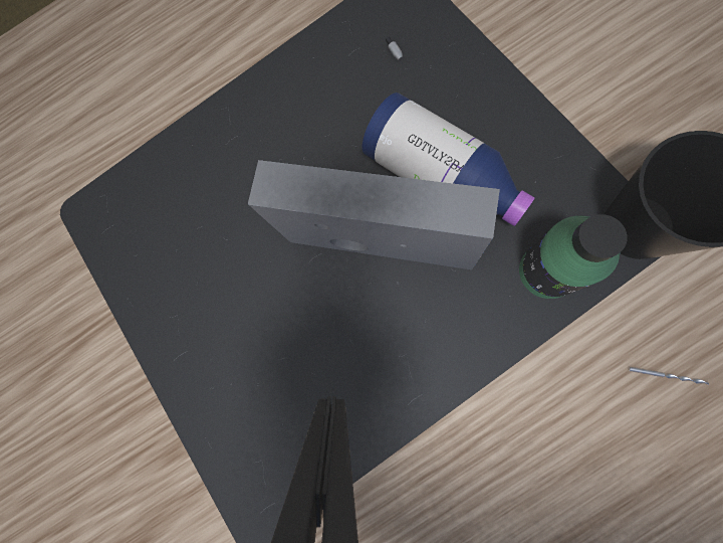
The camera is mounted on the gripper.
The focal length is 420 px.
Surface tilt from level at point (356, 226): 90 degrees
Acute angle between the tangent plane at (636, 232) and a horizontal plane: 82 degrees
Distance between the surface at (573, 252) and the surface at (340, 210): 6.7 inches
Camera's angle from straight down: 13 degrees
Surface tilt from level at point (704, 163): 82 degrees
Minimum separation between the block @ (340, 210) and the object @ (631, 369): 6.2 inches
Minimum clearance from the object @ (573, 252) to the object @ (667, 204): 0.9 inches
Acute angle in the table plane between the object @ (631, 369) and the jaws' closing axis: 10 degrees
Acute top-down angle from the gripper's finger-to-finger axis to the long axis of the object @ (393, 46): 63 degrees
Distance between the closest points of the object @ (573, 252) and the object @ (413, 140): 0.9 inches
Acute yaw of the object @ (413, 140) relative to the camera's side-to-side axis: 37 degrees
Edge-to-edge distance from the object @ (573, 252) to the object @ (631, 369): 3.1 inches
